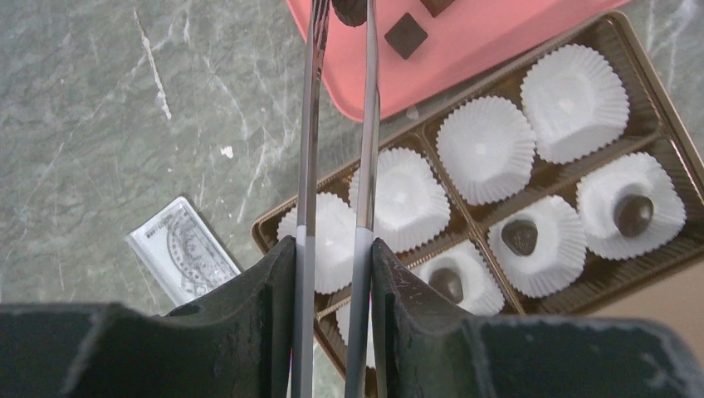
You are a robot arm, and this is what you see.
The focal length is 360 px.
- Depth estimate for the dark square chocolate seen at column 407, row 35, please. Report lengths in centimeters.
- Depth: 29.4 cm.
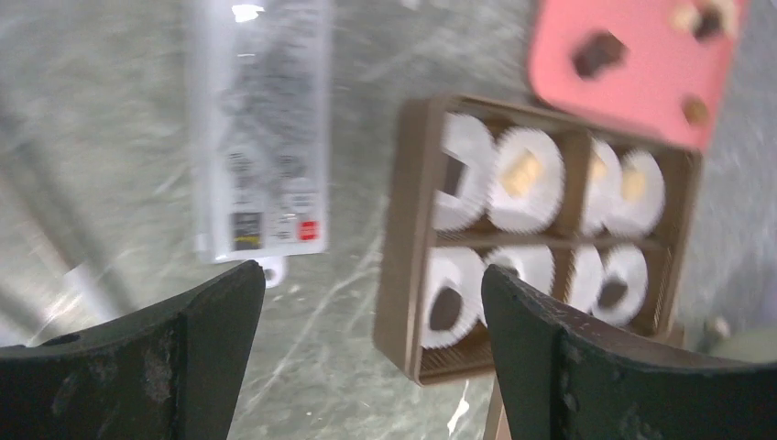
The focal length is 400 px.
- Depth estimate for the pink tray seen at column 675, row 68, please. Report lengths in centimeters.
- Depth: 43.5 cm.
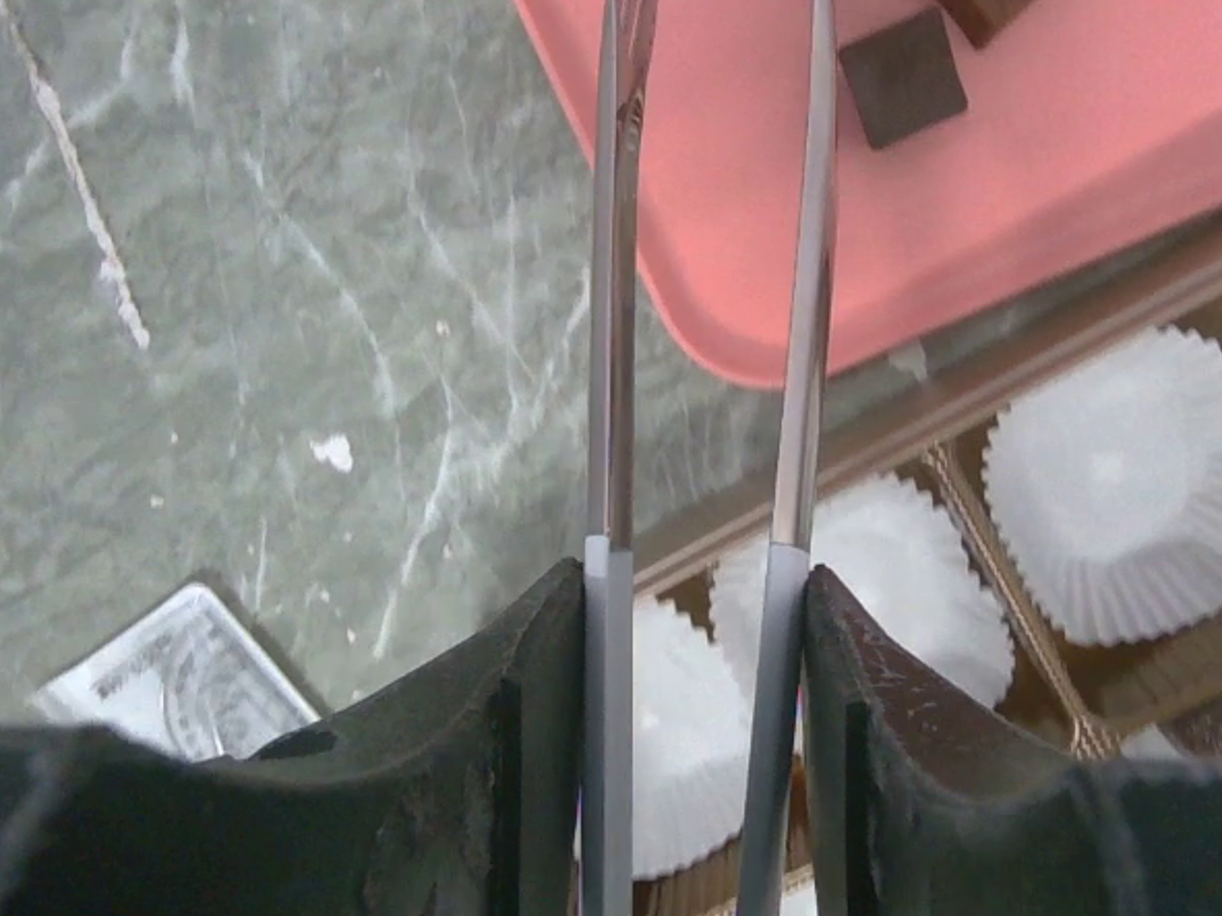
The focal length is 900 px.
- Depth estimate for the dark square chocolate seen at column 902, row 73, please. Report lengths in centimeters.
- Depth: 22.3 cm.
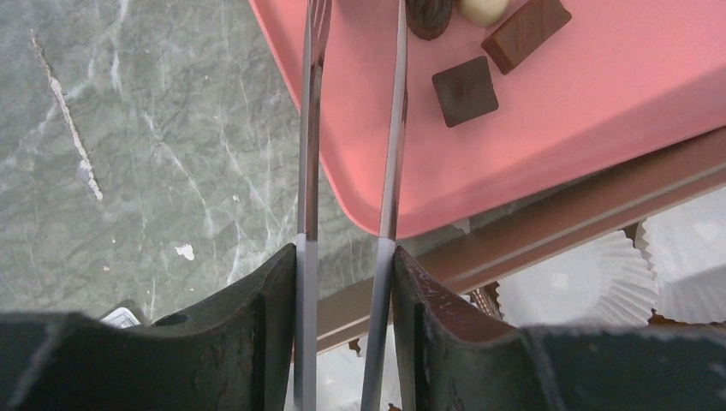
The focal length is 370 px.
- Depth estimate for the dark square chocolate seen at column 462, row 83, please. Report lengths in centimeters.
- Depth: 17.9 cm.
